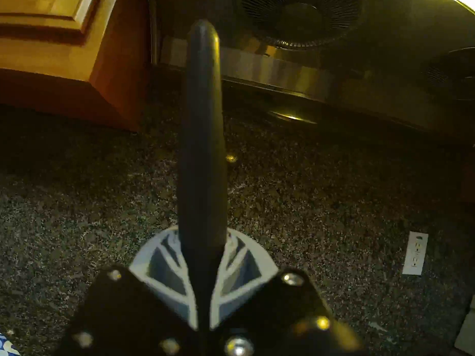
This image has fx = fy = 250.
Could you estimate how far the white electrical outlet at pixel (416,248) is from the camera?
It's about 0.559 metres away.

